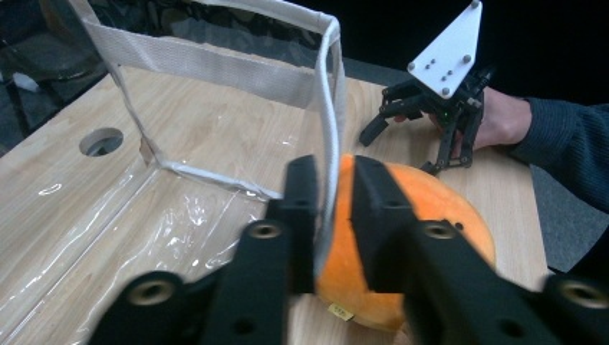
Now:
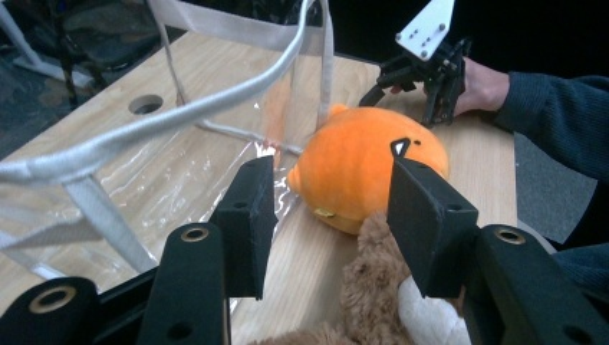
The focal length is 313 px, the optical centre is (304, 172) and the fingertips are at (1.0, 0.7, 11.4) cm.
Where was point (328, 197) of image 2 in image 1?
[345, 294]
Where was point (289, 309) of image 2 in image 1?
out of view
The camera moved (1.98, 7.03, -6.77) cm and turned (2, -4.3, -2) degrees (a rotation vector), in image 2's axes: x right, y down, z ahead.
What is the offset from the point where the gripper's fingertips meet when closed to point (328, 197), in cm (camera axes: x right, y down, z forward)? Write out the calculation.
Same point in image 1: (345, 294)
Lens distortion: small
Corrected for the turn = (345, 294) rotated by (-2, 4.3, 2) degrees = (365, 310)
Disparity in y = 310 - 197 = 113 px
Pixels from centre = 310 - 172 = 138 px
Depth = (focal length * move down - pixels from centre * move ahead) / disparity = (313 * 7.03 - 138 * (-6.77)) / 113 = (2200.39 - (-934.26)) / 113 = 3134.65 / 113 = 27.7 cm
Right of the camera = (x - centre x) * depth / focal length = (328 - 304) * 27.7 / 313 = 2.1 cm
Down from the camera = (y - centre y) * depth / focal length = (197 - 172) * 27.7 / 313 = 2.2 cm
From the fingertips = (right, down, depth) - fingertips = (2.1, 2.2, 27.7) - (1.0, 0.7, 11.4) = (1.1, 1.5, 16.3) cm
Between the fingers? no
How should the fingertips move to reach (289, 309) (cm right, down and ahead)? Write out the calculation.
Same point in image 1: out of view, so can't triangulate
Estimated depth ~ 27.9 cm
Right of the camera = (x - centre x) * depth / focal length = (289 - 304) * 27.9 / 313 = -1.3 cm
Down from the camera = (y - centre y) * depth / focal length = (309 - 172) * 27.9 / 313 = 12.2 cm
From the fingertips = (right, down, depth) - fingertips = (-1.3, 12.2, 27.9) - (1.0, 0.7, 11.4) = (-2.3, 11.5, 16.5) cm
Between the fingers? no
